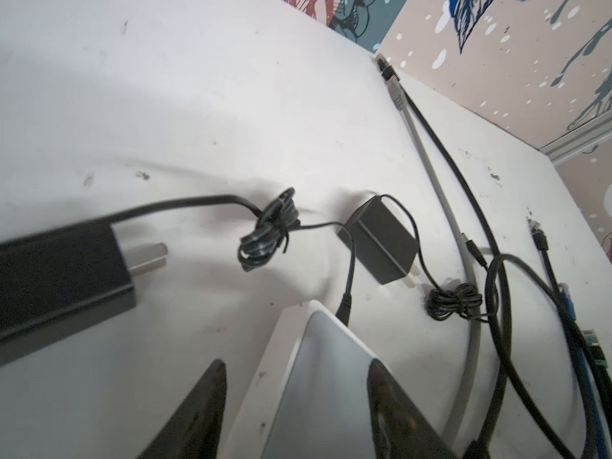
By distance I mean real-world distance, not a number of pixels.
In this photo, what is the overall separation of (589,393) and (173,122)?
0.443 m

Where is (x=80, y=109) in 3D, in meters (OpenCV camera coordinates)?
(-0.122, -0.061, 0.134)

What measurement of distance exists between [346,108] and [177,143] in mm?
178

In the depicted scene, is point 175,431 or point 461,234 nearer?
point 175,431

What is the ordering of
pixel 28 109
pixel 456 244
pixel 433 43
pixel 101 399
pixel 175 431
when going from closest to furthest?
1. pixel 175 431
2. pixel 101 399
3. pixel 28 109
4. pixel 456 244
5. pixel 433 43

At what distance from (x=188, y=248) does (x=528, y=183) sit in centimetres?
57.5

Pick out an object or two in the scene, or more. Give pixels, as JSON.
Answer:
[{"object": "network switch", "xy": [327, 358]}]

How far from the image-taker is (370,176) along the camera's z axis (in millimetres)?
242

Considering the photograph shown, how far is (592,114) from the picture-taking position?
589 mm

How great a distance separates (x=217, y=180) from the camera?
160 millimetres

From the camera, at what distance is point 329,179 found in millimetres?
211

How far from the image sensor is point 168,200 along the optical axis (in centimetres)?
13.9

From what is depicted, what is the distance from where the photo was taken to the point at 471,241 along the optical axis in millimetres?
276

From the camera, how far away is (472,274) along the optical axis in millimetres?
257

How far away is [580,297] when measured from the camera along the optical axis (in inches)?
14.90

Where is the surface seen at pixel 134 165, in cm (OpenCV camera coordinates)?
(-9.4, -3.3, 13.7)

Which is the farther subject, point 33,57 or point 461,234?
point 461,234

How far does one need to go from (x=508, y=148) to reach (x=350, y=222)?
48.7 centimetres
